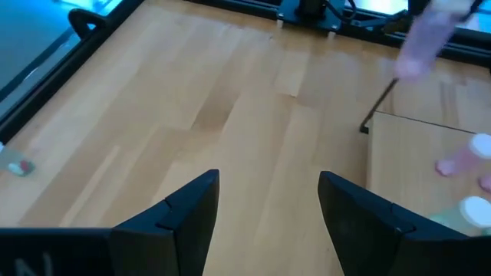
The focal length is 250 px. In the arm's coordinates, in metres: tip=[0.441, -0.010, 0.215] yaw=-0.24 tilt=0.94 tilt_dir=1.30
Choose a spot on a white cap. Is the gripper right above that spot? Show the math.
White cap: at (474, 205)
Spot straight below the gripper: (248, 260)
Offset right in the image ≈ 0.198 m
Offset up in the image ≈ 0.029 m
Image right, in the arm's axes = (cos(yaw), sin(yaw)) = (cos(-0.24), sin(-0.24)) = (0.971, -0.238)
Image up, in the arm's axes = (-sin(yaw), cos(yaw)) = (0.238, 0.971)
Move = offset right × image right + offset up × image up = 0.198 × (0.971, -0.238) + 0.029 × (0.238, 0.971) = (0.199, -0.019) m
Target = tip + move = (0.441, -0.010) + (0.199, -0.019) = (0.640, -0.029) m
Length of the move = √(0.199² + (-0.019)²) = 0.200 m
Lined up (within 0.02 m)? 0.200 ≥ 0.02, so no
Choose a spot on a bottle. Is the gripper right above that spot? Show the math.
Bottle: at (14, 162)
Spot straight below the gripper: (248, 260)
Offset right in the image ≈ -0.307 m
Offset up in the image ≈ 0.109 m
Image right, in the arm's axes = (cos(yaw), sin(yaw)) = (cos(-0.24), sin(-0.24)) = (0.971, -0.238)
Image up, in the arm's axes = (-sin(yaw), cos(yaw)) = (0.238, 0.971)
Move = offset right × image right + offset up × image up = -0.307 × (0.971, -0.238) + 0.109 × (0.238, 0.971) = (-0.272, 0.179) m
Target = tip + move = (0.441, -0.010) + (-0.272, 0.179) = (0.169, 0.169) m
Length of the move = √((-0.272)² + 0.179²) = 0.326 m
Lined up (within 0.02 m)? 0.326 ≥ 0.02, so no
